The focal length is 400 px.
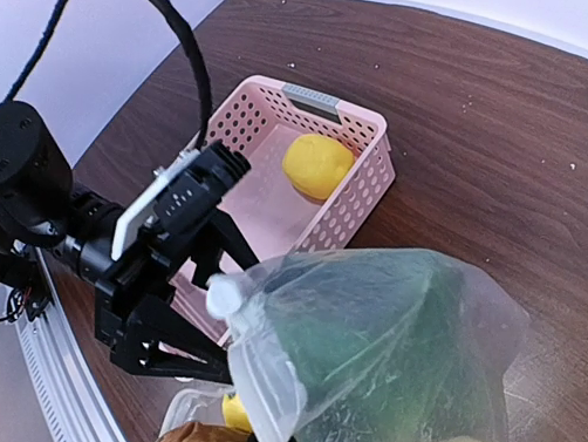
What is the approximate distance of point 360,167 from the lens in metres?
0.339

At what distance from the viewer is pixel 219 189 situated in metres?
0.187

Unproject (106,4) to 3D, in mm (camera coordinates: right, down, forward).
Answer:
(-387, -464, 689)

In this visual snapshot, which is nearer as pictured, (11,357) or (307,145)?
(307,145)

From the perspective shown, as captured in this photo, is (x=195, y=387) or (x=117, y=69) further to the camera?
(x=117, y=69)

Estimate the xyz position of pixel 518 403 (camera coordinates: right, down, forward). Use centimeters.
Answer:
(18.4, 14.4, 26.3)

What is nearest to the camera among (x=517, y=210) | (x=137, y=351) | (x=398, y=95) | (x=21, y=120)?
(x=21, y=120)

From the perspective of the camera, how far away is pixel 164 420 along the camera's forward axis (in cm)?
38.8

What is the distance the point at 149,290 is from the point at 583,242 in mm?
358

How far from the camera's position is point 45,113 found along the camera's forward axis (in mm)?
707

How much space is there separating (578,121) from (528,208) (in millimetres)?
126

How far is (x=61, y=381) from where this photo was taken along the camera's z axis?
0.484 meters

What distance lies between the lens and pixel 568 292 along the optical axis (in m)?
0.283

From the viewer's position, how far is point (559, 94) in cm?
36.4

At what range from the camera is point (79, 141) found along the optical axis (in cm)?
79.3

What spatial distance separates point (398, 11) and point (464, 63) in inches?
6.37

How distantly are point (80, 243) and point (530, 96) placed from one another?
45.6 centimetres

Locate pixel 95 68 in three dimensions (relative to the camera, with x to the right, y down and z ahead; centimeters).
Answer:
(-42.3, -33.6, 74.3)

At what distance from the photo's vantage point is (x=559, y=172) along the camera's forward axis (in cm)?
33.1

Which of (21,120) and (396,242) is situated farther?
(396,242)

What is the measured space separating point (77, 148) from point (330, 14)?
60.9 centimetres

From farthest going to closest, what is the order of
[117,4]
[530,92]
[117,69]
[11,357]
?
[117,69], [117,4], [11,357], [530,92]

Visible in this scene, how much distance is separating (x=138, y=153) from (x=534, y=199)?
1.956 ft
